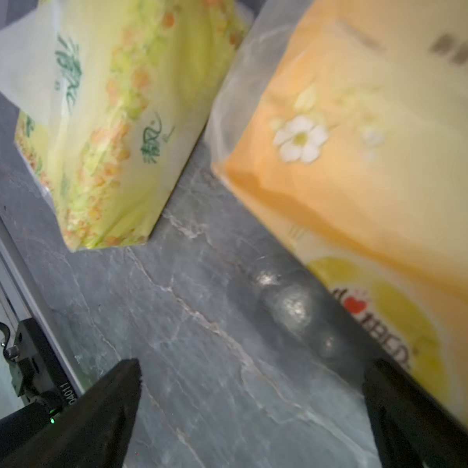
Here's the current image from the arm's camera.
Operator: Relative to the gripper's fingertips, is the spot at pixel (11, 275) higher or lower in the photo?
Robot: Higher
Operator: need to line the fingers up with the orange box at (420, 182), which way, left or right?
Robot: Right
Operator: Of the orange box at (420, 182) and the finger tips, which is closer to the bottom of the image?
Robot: The finger tips
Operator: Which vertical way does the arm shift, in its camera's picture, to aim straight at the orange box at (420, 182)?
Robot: Up
